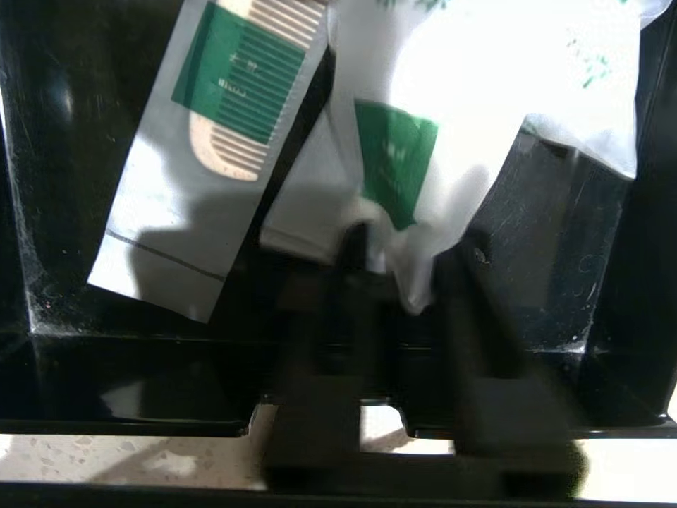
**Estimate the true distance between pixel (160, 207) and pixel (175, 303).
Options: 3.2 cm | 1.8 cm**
3.2 cm

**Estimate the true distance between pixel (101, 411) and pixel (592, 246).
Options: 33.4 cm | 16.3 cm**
16.3 cm

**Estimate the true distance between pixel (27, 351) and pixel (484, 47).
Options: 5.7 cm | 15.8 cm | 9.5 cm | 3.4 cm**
15.8 cm

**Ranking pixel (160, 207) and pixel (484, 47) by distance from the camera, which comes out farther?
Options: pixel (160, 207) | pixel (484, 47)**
pixel (160, 207)

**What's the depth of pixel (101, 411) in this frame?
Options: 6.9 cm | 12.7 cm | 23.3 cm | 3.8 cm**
12.7 cm

